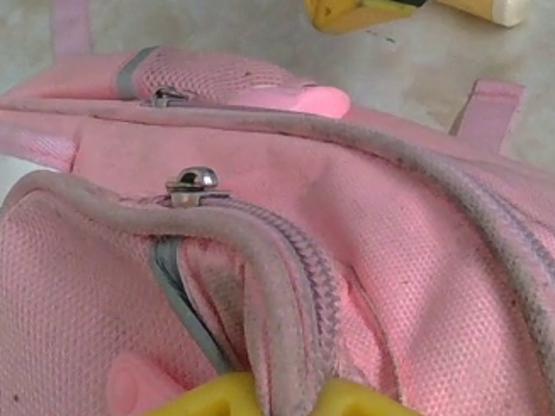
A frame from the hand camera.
<question>Is the spot at pixel (430, 226) farther from the camera than the spot at pixel (296, 123), or is it the other way around?</question>
<answer>The spot at pixel (296, 123).</answer>
<question>From where this photo was taken, how far away is the spot at pixel (131, 0), in millimeters? Roughly is fine.</question>
<answer>462 millimetres.</answer>
<question>Please report the distance between the lens and the spot at pixel (90, 231). (in millimeters) Roughly is fine.</question>
<answer>144 millimetres.</answer>
<question>If I'm looking through this camera, how far away is the spot at pixel (545, 85), in millimeters? Roughly is fine.</question>
<answer>360 millimetres.</answer>
